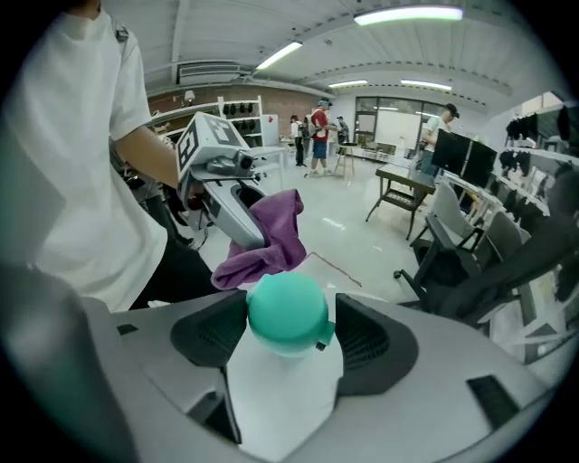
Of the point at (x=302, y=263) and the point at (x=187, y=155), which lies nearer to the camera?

The point at (x=187, y=155).

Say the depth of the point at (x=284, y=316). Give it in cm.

7.6cm.

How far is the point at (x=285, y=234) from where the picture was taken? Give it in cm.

14.2cm.

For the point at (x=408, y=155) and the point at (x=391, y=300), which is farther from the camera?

The point at (x=408, y=155).

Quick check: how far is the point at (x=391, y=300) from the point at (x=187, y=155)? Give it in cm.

126.5cm.

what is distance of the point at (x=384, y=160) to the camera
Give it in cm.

439.1cm.

